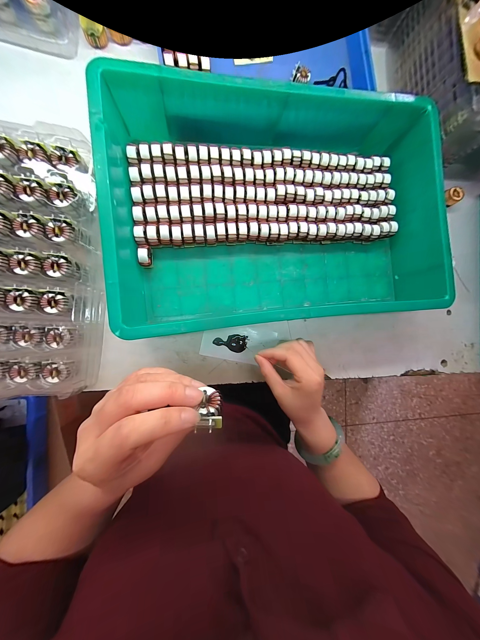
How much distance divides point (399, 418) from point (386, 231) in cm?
136.1

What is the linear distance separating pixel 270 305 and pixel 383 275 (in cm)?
21.1

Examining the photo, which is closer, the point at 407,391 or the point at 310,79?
the point at 310,79

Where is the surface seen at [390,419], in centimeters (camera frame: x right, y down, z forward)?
(88.8, 58.7, 120.3)

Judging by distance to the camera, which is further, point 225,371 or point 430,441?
point 430,441

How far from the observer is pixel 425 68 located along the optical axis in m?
0.32

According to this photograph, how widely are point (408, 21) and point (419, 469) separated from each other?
1.89 meters

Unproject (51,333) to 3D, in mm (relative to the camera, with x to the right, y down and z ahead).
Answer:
(-222, 16, 240)

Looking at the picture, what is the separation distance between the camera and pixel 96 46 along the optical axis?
0.921 feet

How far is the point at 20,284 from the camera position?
22.6 centimetres

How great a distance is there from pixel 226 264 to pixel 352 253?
8.38 inches

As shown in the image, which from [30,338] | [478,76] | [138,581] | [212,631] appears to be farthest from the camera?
[478,76]

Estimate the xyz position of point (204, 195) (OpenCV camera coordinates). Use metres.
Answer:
(-0.049, -0.169, 0.278)

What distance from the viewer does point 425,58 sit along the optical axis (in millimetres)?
316

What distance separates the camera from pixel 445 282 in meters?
0.28

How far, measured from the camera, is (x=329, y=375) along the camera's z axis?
0.34m

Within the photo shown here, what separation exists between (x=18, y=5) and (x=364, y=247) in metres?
0.56

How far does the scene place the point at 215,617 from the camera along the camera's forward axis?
0.12 m

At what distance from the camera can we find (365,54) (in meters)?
0.32

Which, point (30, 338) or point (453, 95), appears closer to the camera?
point (30, 338)

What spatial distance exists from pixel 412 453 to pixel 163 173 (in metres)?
1.81

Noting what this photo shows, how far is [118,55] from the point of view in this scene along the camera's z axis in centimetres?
29.3

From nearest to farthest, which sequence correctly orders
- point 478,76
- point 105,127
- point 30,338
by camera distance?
point 105,127 < point 30,338 < point 478,76
